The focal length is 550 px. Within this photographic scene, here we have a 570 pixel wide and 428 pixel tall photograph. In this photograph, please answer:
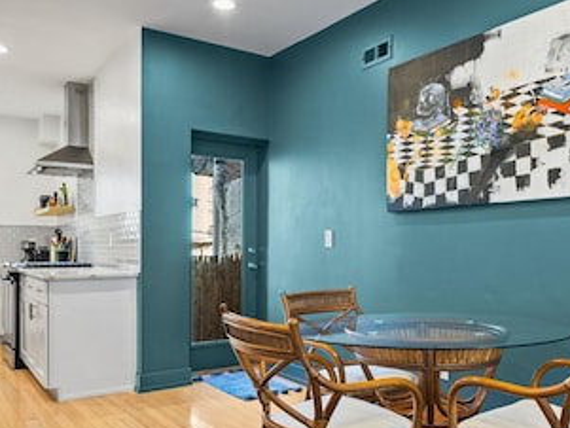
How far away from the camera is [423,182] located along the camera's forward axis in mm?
3396

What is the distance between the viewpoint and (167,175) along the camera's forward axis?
4522mm

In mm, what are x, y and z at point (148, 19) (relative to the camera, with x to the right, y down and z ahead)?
(-1015, -1461, 4336)

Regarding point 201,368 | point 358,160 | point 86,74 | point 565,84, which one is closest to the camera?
point 565,84

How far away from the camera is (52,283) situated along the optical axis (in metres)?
4.08

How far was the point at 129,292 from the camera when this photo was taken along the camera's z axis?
14.4 ft

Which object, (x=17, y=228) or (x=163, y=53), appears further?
(x=17, y=228)

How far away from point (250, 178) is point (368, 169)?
1.55 meters

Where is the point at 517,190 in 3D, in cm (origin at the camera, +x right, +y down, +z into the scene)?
(121, -12, 281)

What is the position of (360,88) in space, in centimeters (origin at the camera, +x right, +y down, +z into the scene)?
(56, -91, 402)

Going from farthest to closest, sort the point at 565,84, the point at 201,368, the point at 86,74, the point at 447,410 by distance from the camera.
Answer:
the point at 86,74 > the point at 201,368 > the point at 565,84 > the point at 447,410

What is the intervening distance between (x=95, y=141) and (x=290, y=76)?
210 cm

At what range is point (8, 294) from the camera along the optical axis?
546 centimetres

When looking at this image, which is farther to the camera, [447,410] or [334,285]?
[334,285]

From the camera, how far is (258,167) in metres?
5.17

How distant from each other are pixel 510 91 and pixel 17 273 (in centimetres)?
440

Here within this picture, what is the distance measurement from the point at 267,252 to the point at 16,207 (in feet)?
13.0

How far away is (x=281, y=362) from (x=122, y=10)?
10.7ft

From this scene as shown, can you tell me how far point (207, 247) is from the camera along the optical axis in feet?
16.7

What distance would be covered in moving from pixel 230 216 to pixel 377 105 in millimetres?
1913

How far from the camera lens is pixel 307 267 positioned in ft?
14.8

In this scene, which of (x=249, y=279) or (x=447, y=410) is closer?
(x=447, y=410)

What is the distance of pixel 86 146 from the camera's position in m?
5.89
